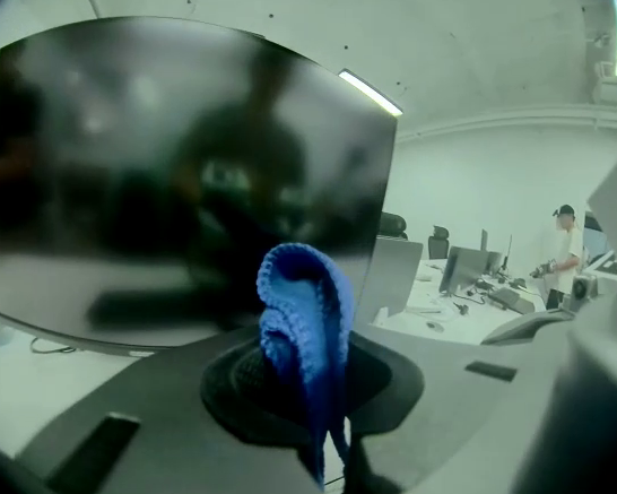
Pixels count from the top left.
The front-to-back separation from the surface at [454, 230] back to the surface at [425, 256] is forty-five centimetres.
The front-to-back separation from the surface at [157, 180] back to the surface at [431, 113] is two hundred eleven centimetres.
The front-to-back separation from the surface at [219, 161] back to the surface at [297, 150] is three centimetres.
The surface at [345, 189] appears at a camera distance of twenty centimetres.
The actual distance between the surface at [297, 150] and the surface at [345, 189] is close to seven centimetres.
